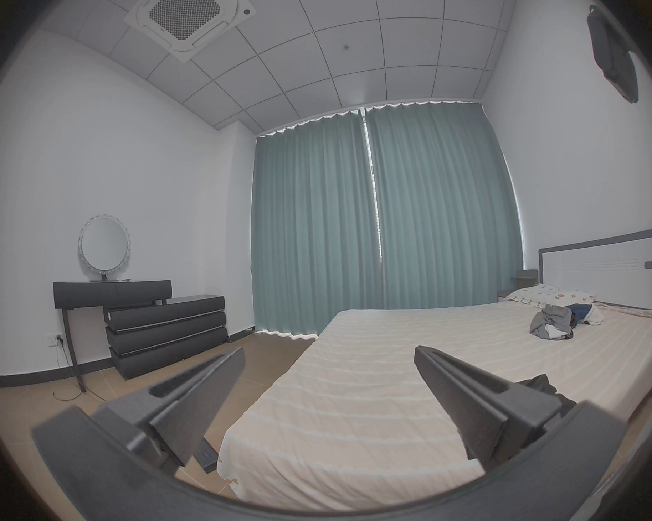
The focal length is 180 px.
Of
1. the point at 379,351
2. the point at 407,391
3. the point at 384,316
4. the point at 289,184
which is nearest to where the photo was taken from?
the point at 407,391

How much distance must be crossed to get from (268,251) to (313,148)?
1.482 m

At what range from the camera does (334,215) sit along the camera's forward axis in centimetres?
209.0

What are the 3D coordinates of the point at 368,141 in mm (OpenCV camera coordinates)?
(513, -1465, 2001)

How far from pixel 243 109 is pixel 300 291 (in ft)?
8.168

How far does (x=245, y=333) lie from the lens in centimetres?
212.8

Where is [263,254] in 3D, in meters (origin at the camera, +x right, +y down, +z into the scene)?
(-0.817, -0.074, 2.344)

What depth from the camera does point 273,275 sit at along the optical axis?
2.286 metres

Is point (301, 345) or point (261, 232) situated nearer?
point (301, 345)

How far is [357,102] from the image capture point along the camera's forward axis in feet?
6.359

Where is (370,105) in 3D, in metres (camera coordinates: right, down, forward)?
(0.587, -2.039, 1.955)

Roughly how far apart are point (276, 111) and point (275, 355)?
9.651 ft

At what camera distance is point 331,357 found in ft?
2.367

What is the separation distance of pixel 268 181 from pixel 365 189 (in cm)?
133.5

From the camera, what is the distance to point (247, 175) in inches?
92.80

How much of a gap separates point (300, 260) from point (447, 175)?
1.969 meters

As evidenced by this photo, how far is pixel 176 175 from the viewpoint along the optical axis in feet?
5.389

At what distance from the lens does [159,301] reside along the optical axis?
1.292 m

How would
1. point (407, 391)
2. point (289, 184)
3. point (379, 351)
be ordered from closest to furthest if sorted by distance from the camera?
point (407, 391) < point (379, 351) < point (289, 184)

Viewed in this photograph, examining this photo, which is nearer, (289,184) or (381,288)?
(381,288)

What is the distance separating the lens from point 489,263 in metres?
1.579

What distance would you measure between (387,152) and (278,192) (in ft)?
4.785

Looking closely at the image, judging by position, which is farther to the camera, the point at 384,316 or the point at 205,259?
the point at 205,259
